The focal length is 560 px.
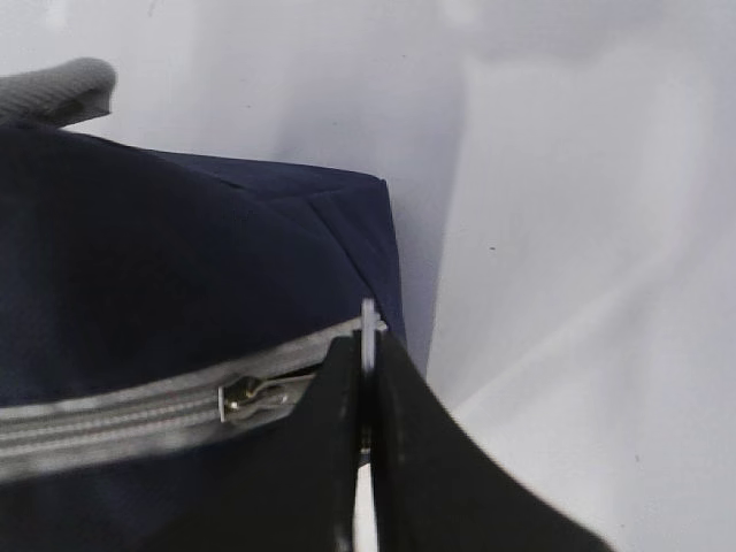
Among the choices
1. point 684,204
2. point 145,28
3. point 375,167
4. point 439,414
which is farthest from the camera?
point 145,28

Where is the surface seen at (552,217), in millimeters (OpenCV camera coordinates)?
(86, -17, 268)

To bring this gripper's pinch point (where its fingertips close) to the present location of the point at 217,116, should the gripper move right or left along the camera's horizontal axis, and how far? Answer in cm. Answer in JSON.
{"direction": "left", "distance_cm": 9.1}

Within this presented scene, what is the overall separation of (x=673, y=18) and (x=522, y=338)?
0.160m

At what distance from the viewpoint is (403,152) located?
297 millimetres

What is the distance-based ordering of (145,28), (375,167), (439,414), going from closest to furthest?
1. (439,414)
2. (375,167)
3. (145,28)

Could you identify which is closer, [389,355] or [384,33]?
[389,355]

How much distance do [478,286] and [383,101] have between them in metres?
0.111

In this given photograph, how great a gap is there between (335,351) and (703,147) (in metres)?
0.216

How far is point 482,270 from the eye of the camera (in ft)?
0.912

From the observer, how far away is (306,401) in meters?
0.089

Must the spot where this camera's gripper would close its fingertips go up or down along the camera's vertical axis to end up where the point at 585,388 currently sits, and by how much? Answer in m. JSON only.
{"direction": "down", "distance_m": 0.035}

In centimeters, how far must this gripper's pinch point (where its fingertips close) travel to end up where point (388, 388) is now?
2.8

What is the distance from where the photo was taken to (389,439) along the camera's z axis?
80 millimetres

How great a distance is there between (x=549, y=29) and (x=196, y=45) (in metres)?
0.209

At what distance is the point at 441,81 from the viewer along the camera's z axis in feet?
0.957

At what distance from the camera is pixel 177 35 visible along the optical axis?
0.357 metres

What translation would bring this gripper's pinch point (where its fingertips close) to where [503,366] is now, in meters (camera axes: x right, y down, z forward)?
(0.065, 0.028, 0.151)

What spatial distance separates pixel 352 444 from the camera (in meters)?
0.083

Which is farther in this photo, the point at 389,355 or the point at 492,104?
the point at 492,104

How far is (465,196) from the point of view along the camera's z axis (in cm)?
28.3

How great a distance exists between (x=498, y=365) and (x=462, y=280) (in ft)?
0.146

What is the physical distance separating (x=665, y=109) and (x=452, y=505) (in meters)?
0.244

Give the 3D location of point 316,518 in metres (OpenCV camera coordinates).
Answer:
(-0.006, 0.028, 0.061)

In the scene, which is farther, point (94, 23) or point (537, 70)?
point (94, 23)

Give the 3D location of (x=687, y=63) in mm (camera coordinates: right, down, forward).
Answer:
(140, -85, 252)

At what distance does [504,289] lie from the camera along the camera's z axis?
27.4 centimetres
